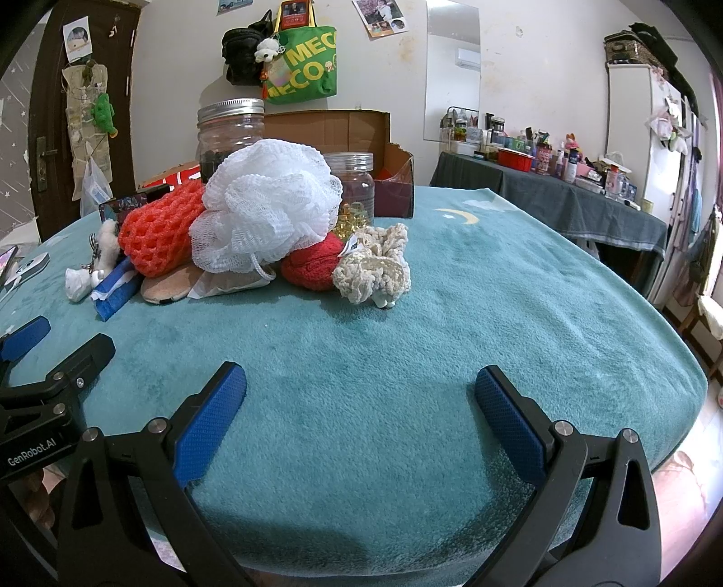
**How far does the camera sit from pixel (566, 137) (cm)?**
114.9

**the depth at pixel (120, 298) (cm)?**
14.4

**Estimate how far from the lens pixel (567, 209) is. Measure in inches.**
29.0

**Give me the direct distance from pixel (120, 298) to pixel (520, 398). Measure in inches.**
9.2

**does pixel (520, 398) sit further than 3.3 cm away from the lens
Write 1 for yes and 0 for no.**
1

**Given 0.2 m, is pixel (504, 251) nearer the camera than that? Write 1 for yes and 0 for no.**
0

